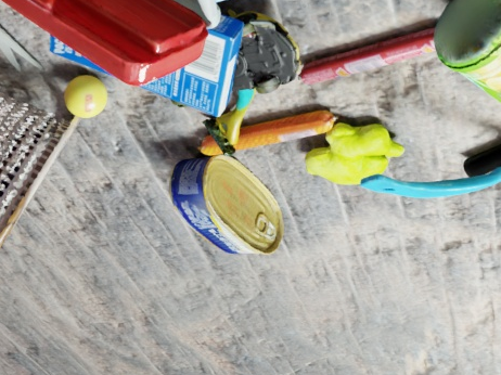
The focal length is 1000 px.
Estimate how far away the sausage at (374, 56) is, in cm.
80.9
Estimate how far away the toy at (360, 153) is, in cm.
93.9
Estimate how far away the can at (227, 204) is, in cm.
103.4
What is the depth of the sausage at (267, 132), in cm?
94.6
